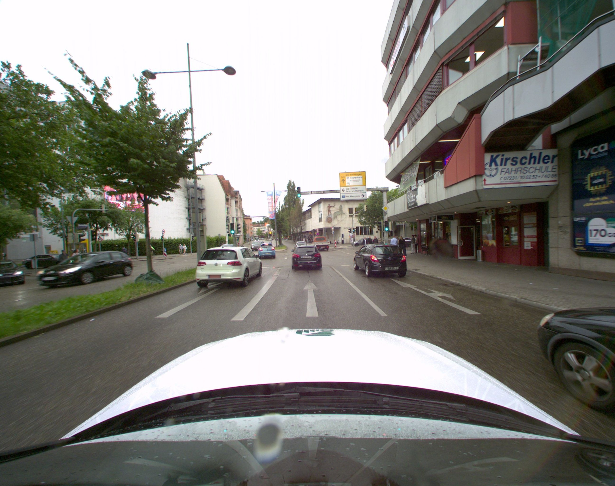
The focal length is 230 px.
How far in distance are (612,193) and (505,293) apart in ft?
14.3

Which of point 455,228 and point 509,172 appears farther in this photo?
point 455,228

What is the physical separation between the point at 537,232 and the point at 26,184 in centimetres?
3310

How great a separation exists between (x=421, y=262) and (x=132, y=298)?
13.9m

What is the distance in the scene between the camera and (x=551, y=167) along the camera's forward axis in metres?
8.27

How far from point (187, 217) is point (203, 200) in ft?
27.6

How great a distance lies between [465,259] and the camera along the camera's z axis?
13959 millimetres

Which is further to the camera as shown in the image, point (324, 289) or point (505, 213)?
point (505, 213)

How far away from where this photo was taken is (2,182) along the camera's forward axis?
16692mm

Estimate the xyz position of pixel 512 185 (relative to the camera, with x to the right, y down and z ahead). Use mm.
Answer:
(7255, -1999, 8328)

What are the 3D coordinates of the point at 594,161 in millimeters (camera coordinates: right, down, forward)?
(8628, -2413, 7010)

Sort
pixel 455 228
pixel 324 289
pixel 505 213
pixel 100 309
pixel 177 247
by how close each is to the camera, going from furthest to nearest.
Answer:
pixel 177 247 → pixel 455 228 → pixel 505 213 → pixel 324 289 → pixel 100 309

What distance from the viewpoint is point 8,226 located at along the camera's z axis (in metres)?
27.1

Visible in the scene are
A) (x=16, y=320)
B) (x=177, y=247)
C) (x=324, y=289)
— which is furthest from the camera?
(x=177, y=247)

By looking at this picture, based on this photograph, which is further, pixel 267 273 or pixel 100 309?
pixel 267 273

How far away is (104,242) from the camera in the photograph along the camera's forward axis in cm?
3671

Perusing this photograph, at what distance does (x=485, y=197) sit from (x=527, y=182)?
1.38 m

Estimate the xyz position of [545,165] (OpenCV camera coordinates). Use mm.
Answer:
(8428, -2687, 8298)

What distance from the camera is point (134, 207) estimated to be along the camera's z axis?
108 feet

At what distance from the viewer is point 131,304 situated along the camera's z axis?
5977 millimetres

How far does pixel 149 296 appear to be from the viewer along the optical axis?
6.80 meters

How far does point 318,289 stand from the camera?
7679 mm

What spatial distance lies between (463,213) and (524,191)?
249 inches
